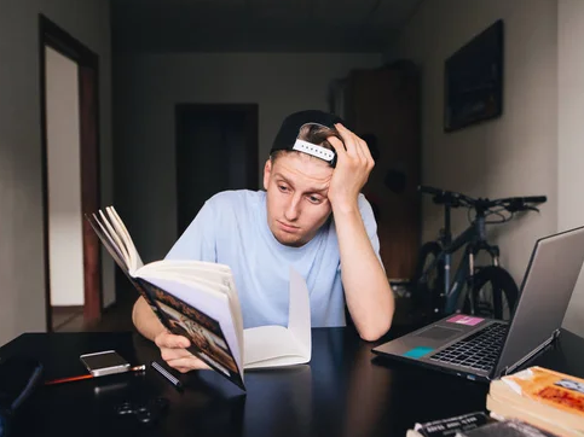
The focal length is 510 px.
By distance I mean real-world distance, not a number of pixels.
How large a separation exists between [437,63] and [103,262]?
123 inches

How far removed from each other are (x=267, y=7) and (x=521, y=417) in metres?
4.47

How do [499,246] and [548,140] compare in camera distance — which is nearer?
[548,140]

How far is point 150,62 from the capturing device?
607cm

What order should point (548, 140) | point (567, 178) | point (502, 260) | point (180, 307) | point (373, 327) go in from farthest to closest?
point (502, 260), point (548, 140), point (567, 178), point (373, 327), point (180, 307)

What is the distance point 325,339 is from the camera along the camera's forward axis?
3.58 feet

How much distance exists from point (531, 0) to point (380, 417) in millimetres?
2388

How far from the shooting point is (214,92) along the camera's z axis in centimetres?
611

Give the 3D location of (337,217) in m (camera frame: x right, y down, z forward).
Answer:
(0.11, 0.00, 1.18)

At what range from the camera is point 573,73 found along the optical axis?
184 cm

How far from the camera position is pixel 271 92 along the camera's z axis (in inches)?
241

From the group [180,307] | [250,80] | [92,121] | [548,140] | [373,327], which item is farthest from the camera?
[250,80]

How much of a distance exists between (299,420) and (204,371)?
25 centimetres

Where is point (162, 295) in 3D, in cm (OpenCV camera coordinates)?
(-19, 11, 76)

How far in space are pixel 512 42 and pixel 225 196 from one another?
6.72 feet

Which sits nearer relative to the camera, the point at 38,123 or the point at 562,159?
the point at 562,159

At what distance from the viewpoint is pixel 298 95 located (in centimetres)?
611

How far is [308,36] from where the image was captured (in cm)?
540

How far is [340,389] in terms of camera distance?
32.3 inches

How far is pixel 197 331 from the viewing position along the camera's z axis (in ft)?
2.52

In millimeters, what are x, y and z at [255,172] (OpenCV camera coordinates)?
(-436, -561, 6150)

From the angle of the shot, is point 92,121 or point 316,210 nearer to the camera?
point 316,210

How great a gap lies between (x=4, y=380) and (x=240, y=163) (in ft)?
21.6
